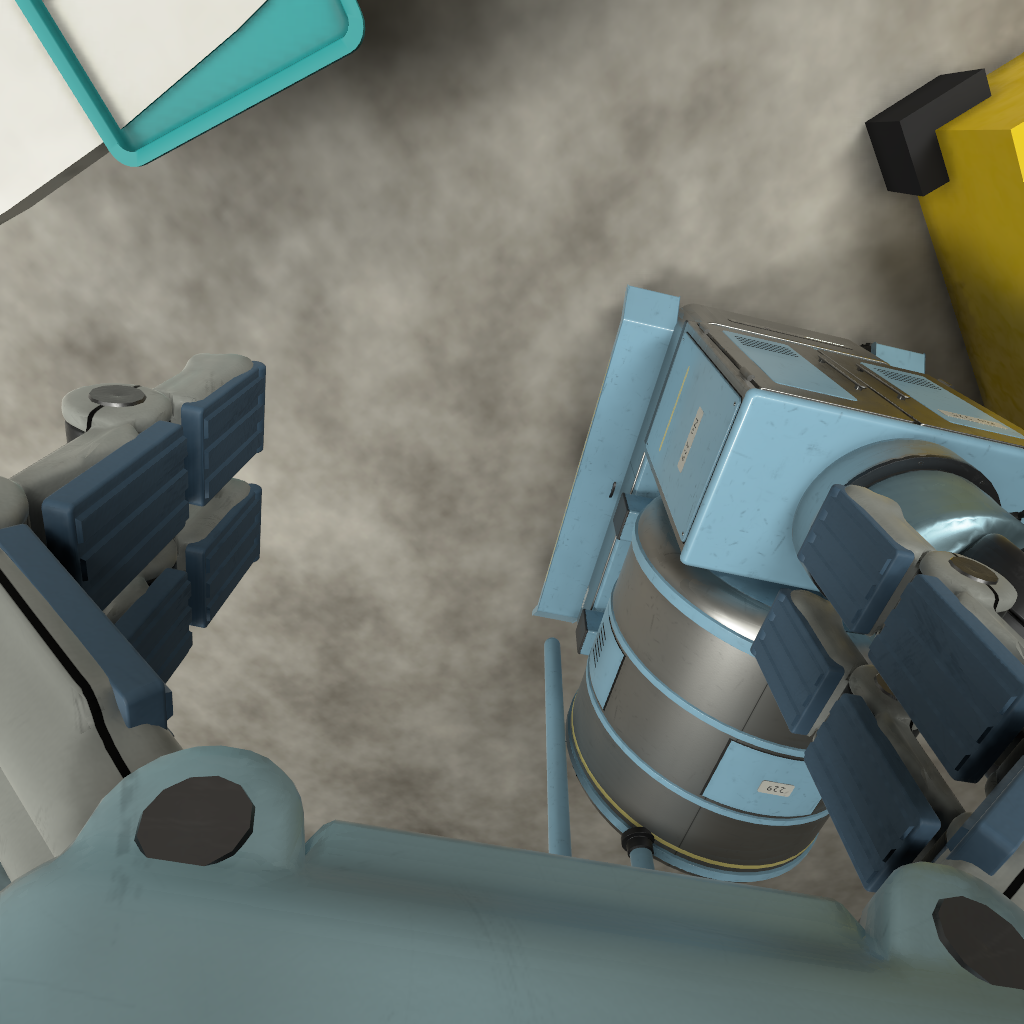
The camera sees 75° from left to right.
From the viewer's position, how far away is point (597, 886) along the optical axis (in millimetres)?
54

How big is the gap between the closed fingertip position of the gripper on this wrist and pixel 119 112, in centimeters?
34.8

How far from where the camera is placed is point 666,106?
1.082 metres

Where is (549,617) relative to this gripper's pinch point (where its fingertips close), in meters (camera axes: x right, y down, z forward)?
(0.077, 0.229, 1.303)

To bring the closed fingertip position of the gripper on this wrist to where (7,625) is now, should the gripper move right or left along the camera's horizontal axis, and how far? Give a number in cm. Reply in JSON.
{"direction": "left", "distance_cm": 5.4}

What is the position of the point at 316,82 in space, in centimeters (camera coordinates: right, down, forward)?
(-31.9, -70.0, 108.0)

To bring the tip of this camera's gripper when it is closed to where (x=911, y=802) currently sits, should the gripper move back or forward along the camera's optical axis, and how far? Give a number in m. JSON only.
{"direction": "back", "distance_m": 0.044}

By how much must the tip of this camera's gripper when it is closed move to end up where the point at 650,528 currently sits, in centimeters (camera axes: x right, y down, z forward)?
(18.9, 2.1, 77.8)

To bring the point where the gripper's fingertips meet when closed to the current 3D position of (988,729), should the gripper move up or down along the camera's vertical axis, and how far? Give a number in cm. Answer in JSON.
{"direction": "down", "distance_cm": 2.9}

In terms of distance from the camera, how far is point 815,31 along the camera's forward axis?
1027 mm

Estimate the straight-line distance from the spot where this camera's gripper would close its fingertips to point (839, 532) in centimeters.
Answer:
6.4

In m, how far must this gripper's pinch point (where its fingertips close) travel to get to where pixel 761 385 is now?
0.642

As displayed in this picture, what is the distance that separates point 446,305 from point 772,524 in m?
0.760

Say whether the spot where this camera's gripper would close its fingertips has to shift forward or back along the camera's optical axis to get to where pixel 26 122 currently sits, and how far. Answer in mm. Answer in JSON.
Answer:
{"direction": "forward", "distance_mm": 194}

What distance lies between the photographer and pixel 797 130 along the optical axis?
43.01 inches

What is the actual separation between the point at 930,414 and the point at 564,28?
803mm

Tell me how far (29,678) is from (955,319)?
150.7 cm

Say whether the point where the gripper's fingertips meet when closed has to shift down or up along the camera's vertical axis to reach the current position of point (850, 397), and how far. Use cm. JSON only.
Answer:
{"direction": "up", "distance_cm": 13.2}

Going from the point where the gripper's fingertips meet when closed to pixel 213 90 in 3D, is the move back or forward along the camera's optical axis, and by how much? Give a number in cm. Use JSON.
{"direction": "forward", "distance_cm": 18.6}

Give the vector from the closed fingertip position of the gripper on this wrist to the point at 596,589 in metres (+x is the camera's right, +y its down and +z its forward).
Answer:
(0.159, 0.149, 1.137)
